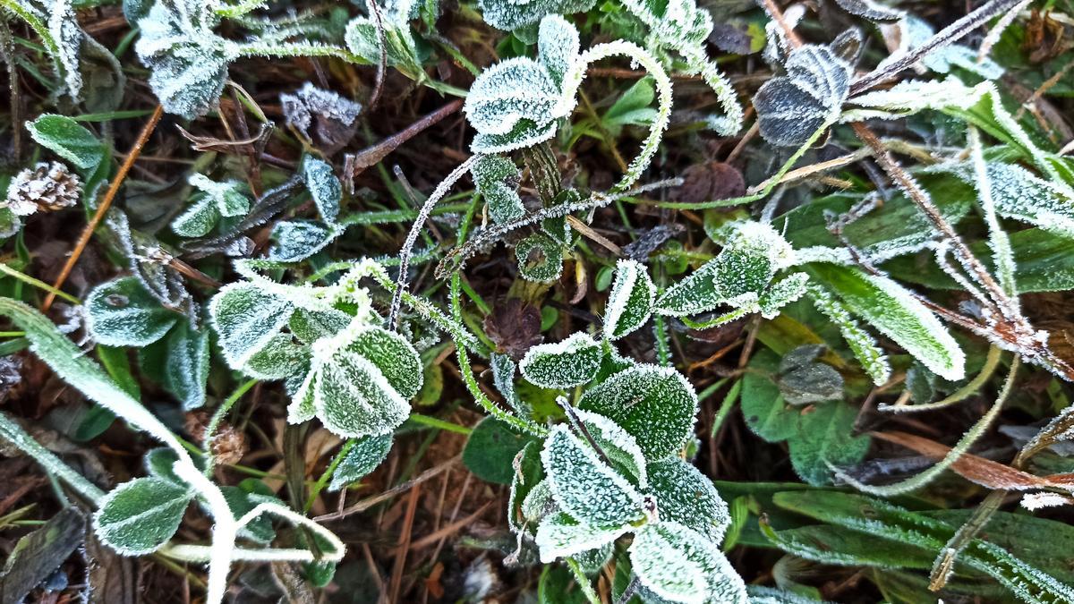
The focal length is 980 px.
Query: Give the depth of the blade of grass with frost @ column 949, row 457 relative to the camera. Reply in plain English.
Result: From where the picture was taken, the blade of grass with frost @ column 949, row 457 is about 6.8 inches away.
Query: Check whether the brown stick @ column 106, row 202 lies at a greater depth than the leaf with white rim @ column 587, row 482.
Result: Yes
Query: Please tell me the depth of the frosted leaf @ column 896, row 317 as seen from the camera. Reply in plain English.
Result: The frosted leaf @ column 896, row 317 lies at roughly 6.4 inches from the camera.
Query: Looking at this photo, what's the depth of the spot at pixel column 827, row 374? Reply in plain English.
Result: The depth at the spot at pixel column 827, row 374 is 6.9 inches.
Query: For the log: distance between the spot at pixel column 727, row 49 and the brown stick @ column 106, row 202? Reply in plain English.
Result: From the spot at pixel column 727, row 49 to the brown stick @ column 106, row 202 it is 4.5 inches.
Query: Tell me the distance from the viewpoint to the spot at pixel column 21, row 489. Reply in plain English.
Result: The estimated depth of the spot at pixel column 21, row 489 from the camera is 7.0 inches.
